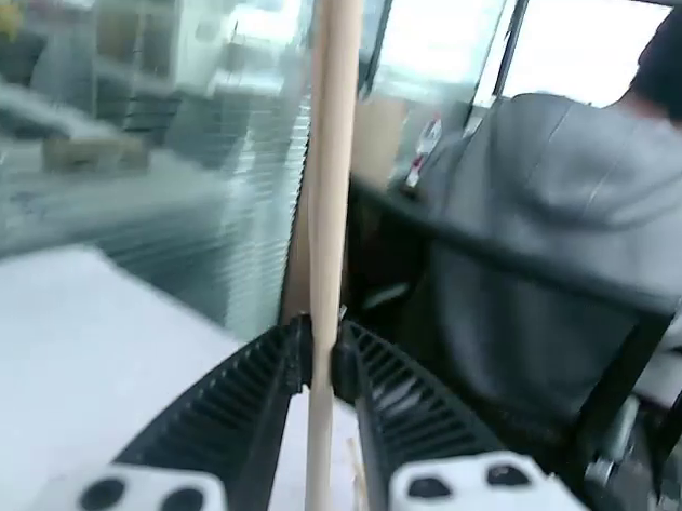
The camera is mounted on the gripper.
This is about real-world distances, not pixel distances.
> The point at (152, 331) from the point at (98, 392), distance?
It comes to 119 mm.
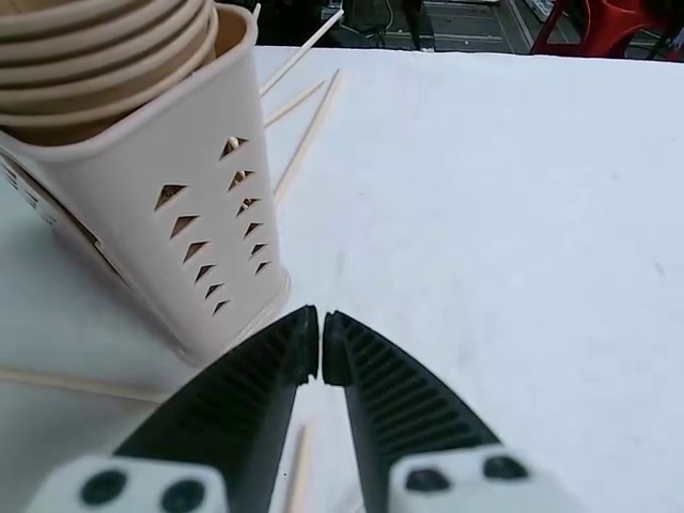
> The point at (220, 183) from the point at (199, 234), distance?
It comes to 23 mm.
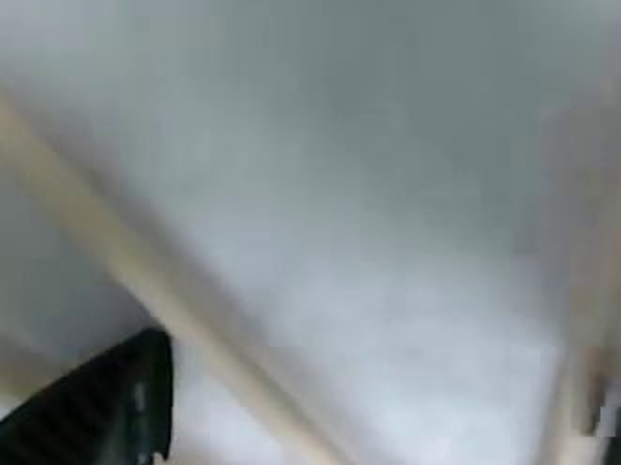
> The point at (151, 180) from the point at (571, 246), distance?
It comes to 62 mm.
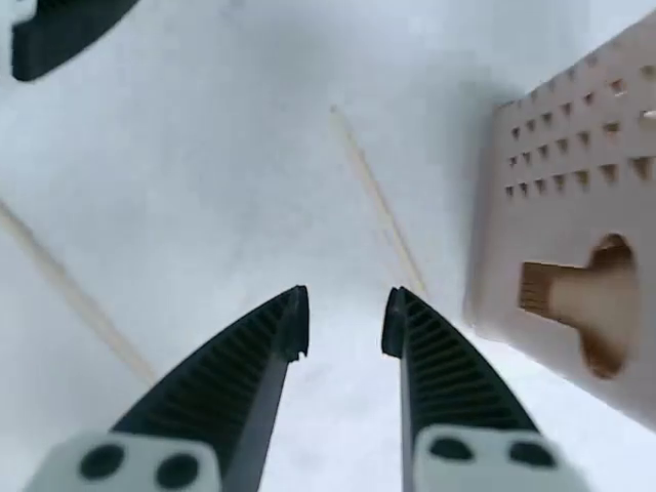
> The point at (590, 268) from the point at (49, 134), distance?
It comes to 261 mm.
